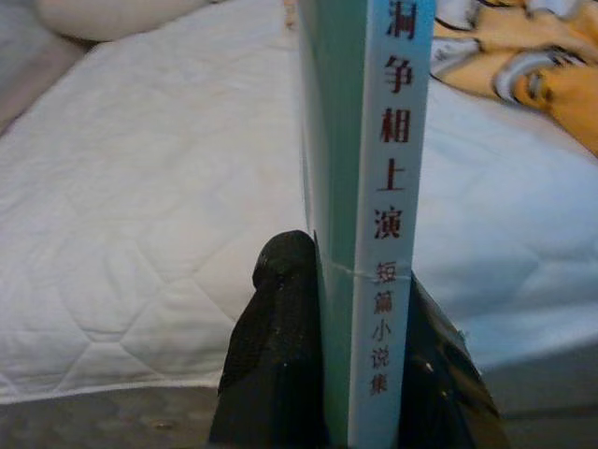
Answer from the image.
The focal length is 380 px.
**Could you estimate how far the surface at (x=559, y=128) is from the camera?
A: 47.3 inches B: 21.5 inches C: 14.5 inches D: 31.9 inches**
C: 14.5 inches

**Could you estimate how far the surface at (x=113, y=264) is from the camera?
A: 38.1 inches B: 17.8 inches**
B: 17.8 inches

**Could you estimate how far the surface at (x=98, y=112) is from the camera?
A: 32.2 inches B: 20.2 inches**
A: 32.2 inches

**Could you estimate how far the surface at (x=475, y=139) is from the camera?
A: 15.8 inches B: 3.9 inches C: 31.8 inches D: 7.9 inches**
A: 15.8 inches

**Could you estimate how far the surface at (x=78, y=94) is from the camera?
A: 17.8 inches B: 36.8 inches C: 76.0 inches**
B: 36.8 inches

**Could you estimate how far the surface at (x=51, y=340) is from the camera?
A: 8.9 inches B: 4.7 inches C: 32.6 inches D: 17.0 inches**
D: 17.0 inches

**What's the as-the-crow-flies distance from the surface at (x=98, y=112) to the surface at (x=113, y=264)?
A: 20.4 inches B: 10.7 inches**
A: 20.4 inches

